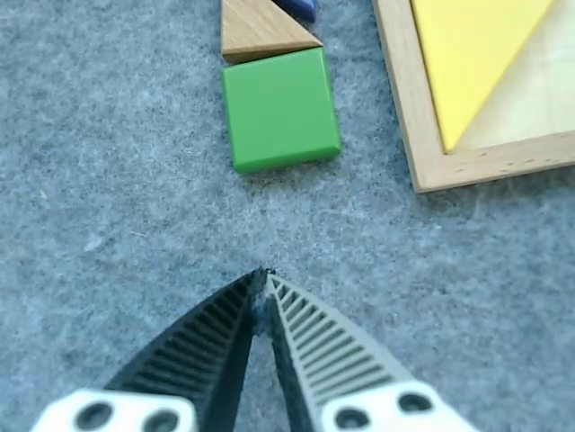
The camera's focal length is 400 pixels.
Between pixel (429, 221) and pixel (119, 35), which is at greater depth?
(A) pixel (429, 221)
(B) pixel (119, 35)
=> (B)
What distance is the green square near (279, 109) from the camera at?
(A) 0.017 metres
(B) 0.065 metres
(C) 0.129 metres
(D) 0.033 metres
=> (C)
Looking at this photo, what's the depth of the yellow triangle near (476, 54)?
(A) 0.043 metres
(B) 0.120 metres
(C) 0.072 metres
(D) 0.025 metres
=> (B)
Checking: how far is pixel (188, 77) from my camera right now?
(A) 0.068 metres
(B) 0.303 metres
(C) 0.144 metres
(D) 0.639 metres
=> (C)
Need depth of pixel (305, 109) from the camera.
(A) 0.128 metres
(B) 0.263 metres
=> (A)
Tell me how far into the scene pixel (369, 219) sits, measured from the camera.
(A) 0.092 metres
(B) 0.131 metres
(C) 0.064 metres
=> (B)
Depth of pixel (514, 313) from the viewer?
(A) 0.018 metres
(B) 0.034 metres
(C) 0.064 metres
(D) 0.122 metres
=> (D)
